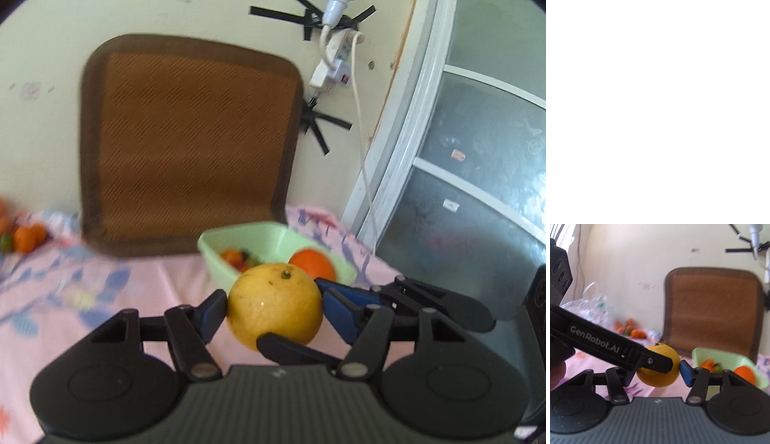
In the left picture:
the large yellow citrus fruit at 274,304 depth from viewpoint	12.6 centimeters
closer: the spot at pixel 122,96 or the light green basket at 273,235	the spot at pixel 122,96
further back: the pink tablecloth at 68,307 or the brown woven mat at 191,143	the brown woven mat
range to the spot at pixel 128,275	27.3 centimeters
